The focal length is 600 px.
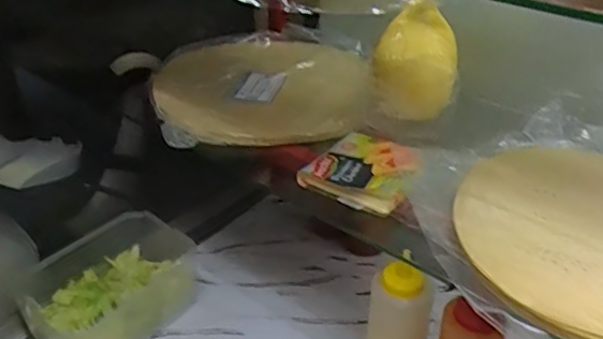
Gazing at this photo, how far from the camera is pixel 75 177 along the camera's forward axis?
1.076 m

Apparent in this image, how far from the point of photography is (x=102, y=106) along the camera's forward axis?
1405 mm

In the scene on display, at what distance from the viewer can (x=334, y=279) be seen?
33.13 inches

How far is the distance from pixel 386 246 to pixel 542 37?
25.81 inches

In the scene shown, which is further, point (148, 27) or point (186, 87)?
point (148, 27)

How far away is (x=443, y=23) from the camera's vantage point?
0.641 m

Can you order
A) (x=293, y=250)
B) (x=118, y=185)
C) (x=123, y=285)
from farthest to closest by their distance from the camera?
1. (x=118, y=185)
2. (x=293, y=250)
3. (x=123, y=285)

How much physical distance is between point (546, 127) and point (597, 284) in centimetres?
20.2

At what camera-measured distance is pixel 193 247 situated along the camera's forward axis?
86.3 cm

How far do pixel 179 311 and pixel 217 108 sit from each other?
28.2 cm

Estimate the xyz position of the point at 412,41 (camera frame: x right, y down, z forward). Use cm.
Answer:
(11.8, -13.6, 63.3)

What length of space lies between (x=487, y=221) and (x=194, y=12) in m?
0.795

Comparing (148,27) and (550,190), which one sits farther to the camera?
(148,27)

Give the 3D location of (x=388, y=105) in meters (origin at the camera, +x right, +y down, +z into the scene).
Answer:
(0.088, -0.064, 0.601)

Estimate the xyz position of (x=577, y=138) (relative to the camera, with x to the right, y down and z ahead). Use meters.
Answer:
(0.259, -0.029, 0.560)

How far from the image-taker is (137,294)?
0.723 m

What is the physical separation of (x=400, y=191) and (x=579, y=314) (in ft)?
0.579

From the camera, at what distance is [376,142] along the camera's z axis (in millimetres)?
574

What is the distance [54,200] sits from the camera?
3.495ft

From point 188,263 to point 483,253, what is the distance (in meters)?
0.488

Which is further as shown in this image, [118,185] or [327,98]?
[118,185]

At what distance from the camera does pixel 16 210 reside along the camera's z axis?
3.348 feet

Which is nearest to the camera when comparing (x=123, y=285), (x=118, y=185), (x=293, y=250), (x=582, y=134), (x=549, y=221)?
(x=549, y=221)
